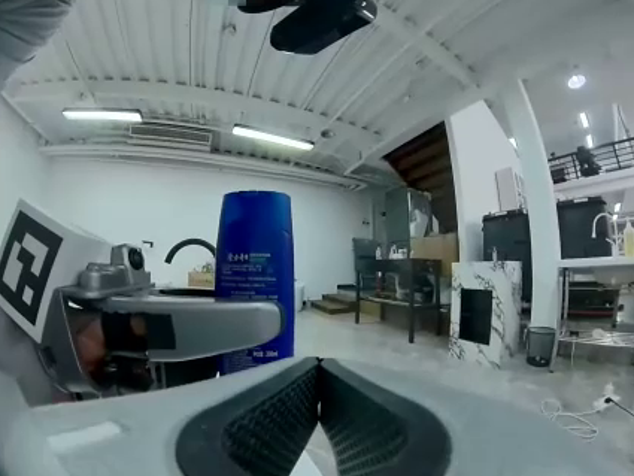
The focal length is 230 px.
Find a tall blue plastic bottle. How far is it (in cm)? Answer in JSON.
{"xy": [255, 236], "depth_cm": 14.1}
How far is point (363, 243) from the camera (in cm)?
468.8
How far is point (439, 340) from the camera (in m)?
2.00
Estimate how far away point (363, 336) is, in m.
2.31
